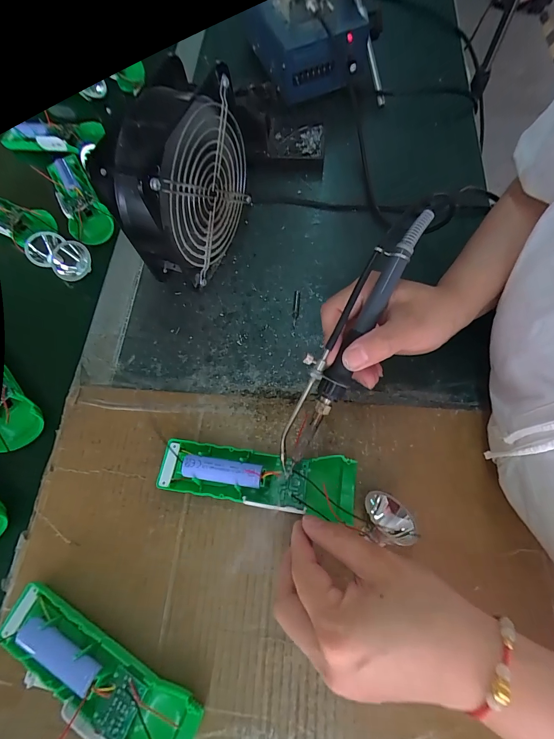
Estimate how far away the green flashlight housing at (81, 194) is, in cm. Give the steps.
Edges: (55, 159), (104, 243)
Actual size across the line of sight ≈ 11.4 cm
Apparent size = √((104 − 55)² + (243 − 159)²) = 97 px
Focal length ≈ 340 px
Depth = focal length × actual size ÷ apparent size = 340 × 11.4 ÷ 97 = 40.0 cm
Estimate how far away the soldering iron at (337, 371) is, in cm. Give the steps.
Edges: (421, 211), (286, 472)
Actual size across the line of sight ≈ 20.9 cm
Apparent size = √((421 − 286)² + (472 − 211)²) = 294 px
Depth = focal length × actual size ÷ apparent size = 340 × 20.9 ÷ 294 = 24.2 cm
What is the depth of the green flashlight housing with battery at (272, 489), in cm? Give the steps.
Edges: (163, 455), (355, 492)
Actual size across the line of sight ≈ 15.7 cm
Apparent size = √((355 − 163)² + (492 − 455)²) = 196 px
Depth = focal length × actual size ÷ apparent size = 340 × 15.7 ÷ 196 = 27.2 cm
